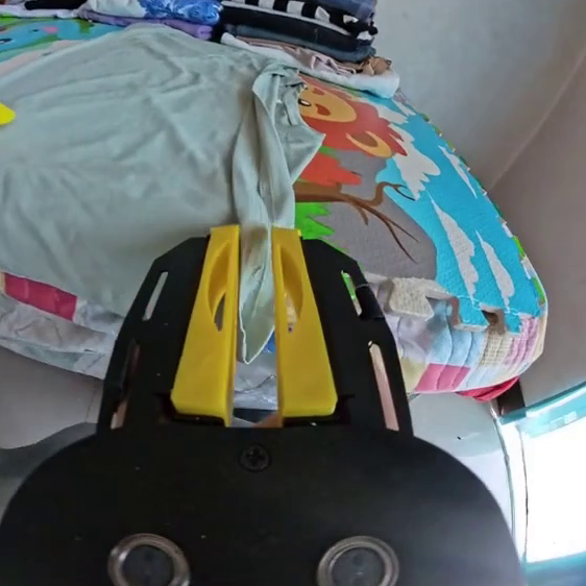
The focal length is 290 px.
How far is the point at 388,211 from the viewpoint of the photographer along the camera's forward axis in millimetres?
388

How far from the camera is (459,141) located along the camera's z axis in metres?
1.442

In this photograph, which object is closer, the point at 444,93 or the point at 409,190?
the point at 409,190

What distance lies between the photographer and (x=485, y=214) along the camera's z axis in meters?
0.538

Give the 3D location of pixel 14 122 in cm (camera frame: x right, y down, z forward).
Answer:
(-36.7, -20.6, 22.6)

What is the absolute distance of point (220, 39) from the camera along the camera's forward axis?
677mm

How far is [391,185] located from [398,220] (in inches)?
3.47

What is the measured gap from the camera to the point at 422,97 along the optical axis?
122.1 cm

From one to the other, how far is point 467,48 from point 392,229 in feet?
4.704

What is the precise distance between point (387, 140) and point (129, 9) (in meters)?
0.858

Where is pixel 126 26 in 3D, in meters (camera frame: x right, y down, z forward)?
(-0.510, -0.815, 0.562)

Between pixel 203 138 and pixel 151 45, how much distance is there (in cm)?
48.5

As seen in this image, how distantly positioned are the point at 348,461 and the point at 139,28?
99.3 cm

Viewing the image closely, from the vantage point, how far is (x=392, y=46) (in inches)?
39.27

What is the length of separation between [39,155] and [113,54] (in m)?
0.421

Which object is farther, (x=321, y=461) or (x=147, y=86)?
(x=147, y=86)

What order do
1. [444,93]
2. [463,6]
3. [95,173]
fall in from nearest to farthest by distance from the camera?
[95,173] < [463,6] < [444,93]

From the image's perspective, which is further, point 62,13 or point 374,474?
point 62,13

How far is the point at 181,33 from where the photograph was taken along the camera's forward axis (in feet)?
1.918

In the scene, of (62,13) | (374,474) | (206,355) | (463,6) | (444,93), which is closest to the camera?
(374,474)

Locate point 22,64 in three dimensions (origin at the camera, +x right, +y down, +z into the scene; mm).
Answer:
(-541, -432, 296)

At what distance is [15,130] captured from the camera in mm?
221

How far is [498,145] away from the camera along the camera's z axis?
145.6cm
